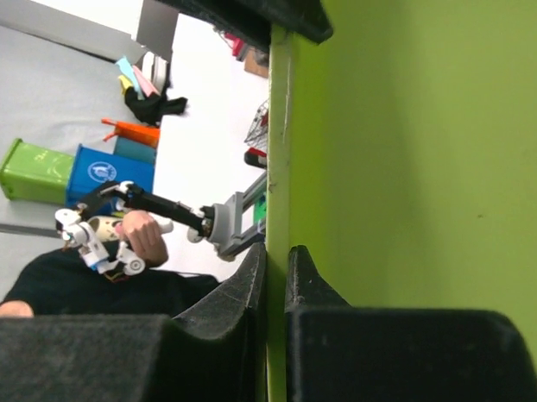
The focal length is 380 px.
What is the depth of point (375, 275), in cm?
18.8
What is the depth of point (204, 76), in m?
3.036
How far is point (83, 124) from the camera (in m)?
2.833
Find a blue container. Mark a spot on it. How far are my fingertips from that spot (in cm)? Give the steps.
Where the fingertips would meet: at (284, 252), depth: about 14.9 cm
Blue container: at (130, 150), depth: about 263.6 cm
Forward = object depth - fingertip depth = 263.6 - 14.9 = 248.7 cm
Right of the fingertips: about -118.0 cm
Down from the fingertips: about -40.6 cm
Total distance = sqrt(forward^2 + right^2 + down^2) = sqrt(248.7^2 + (-118.0)^2 + (-40.6)^2) = 278.3 cm
